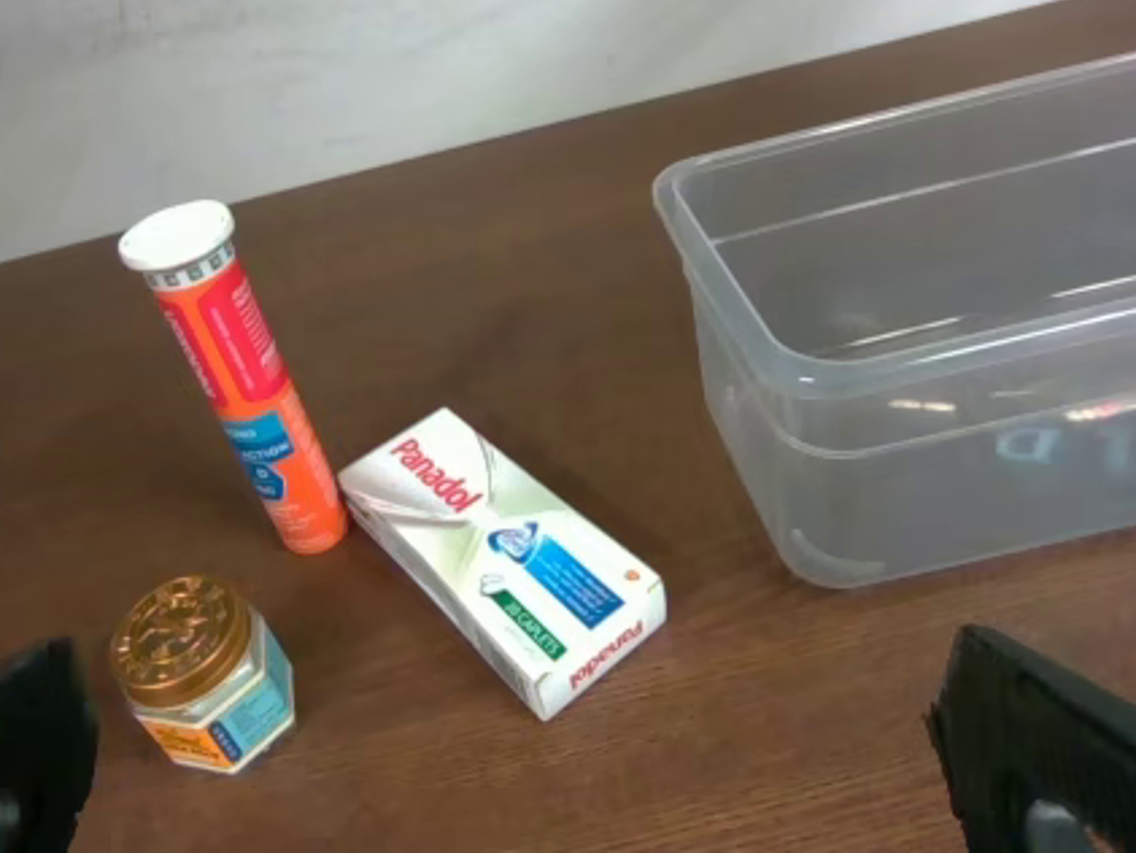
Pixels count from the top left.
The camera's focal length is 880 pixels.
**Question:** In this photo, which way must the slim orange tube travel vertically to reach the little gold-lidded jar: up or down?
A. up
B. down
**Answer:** B.

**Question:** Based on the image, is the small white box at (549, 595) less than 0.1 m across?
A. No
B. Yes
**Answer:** B.

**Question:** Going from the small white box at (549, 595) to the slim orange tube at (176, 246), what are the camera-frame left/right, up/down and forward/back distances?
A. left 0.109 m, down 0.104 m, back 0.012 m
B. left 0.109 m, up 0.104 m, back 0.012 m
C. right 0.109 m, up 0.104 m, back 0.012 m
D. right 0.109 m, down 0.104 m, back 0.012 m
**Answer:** B.

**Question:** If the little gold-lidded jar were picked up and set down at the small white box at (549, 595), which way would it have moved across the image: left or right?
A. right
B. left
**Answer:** A.

